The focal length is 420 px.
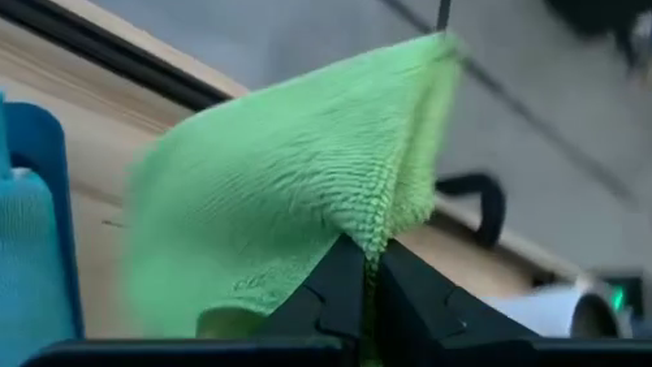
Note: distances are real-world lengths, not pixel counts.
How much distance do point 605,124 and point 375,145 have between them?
3355 mm

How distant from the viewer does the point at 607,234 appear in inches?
100.17

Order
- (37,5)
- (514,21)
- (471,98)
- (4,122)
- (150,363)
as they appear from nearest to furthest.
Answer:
(150,363), (4,122), (37,5), (471,98), (514,21)

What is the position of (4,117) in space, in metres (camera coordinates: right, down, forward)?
(-0.165, -0.034, 0.217)

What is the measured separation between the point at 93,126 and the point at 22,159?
3.39 inches

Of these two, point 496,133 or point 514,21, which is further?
point 514,21

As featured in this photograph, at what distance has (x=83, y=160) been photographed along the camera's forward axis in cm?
29.8

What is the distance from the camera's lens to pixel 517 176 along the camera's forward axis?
7.061ft

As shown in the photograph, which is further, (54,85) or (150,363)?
(54,85)

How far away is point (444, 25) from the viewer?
2.10 meters

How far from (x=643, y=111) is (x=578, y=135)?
3.596 ft

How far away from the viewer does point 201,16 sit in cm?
139.8

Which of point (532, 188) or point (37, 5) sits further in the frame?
point (532, 188)

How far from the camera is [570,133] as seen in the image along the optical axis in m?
2.56

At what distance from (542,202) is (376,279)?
243.4 centimetres

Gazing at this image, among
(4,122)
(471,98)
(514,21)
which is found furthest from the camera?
(514,21)

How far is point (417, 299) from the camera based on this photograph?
2.73 inches

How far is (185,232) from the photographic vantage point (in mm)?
136

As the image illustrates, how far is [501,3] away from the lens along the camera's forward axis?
2423 millimetres

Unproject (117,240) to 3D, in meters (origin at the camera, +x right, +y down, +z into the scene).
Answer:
(-0.148, 0.040, 0.301)

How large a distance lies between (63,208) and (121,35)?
0.15 meters

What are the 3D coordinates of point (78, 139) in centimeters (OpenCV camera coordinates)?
(-17.5, -3.1, 29.9)

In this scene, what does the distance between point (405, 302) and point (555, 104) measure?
2867 mm
